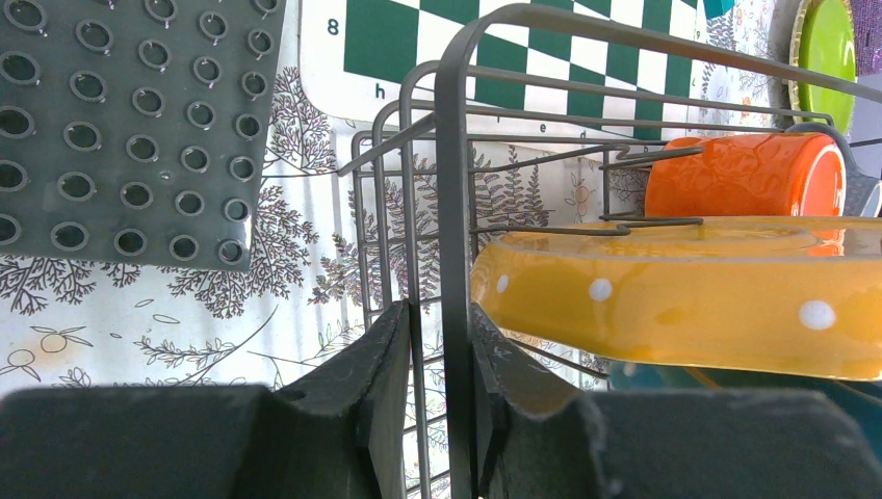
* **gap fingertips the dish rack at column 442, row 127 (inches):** 2.7
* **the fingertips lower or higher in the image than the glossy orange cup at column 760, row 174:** lower
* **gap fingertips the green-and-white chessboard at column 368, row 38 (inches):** 5.2
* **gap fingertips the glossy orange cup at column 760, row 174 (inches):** 8.5
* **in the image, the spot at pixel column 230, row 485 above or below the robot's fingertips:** below
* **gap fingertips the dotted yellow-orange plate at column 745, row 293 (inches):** 3.4
